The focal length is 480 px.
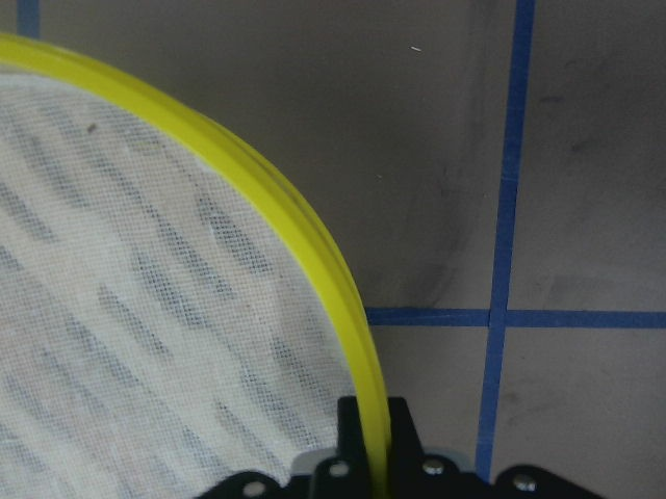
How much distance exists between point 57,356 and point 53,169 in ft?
0.269

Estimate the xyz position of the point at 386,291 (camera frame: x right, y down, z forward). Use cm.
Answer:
(2.8, 2.3, 26.0)

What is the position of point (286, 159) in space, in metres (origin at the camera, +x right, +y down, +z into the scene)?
(-0.025, -0.046, 0.245)

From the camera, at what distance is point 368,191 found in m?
0.251

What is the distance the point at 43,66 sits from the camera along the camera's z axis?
0.130 metres

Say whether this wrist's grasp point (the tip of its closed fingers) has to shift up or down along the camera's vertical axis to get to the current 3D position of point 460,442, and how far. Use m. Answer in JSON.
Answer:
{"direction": "down", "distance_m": 0.053}

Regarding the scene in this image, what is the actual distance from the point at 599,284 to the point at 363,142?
155 mm

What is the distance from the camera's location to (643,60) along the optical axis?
0.255 meters

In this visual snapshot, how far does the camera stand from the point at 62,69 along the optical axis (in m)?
0.129

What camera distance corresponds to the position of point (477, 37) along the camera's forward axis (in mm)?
245

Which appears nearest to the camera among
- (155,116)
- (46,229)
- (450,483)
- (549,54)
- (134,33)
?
(450,483)

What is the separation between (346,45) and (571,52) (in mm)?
118

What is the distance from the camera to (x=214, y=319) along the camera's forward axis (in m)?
0.199

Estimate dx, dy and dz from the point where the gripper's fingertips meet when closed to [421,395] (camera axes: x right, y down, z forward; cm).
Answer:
(3.7, 2.4, 11.0)

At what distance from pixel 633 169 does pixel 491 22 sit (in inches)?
4.40

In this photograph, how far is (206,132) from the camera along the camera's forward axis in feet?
0.441

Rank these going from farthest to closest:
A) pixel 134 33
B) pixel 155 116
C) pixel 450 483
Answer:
pixel 134 33 → pixel 155 116 → pixel 450 483

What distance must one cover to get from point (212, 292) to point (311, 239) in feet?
0.245

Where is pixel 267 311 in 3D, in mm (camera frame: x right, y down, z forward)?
(-27, 24, 191)

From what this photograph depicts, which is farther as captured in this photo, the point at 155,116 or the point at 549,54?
the point at 549,54

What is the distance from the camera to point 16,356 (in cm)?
20.8

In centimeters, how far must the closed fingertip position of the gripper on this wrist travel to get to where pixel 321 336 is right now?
3.8

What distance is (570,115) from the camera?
0.256 m

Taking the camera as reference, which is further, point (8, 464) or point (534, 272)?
point (534, 272)

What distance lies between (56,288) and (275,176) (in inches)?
4.73

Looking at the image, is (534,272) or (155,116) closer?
(155,116)

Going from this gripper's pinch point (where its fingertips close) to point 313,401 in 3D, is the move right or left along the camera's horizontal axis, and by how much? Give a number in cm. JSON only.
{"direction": "left", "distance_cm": 2.0}
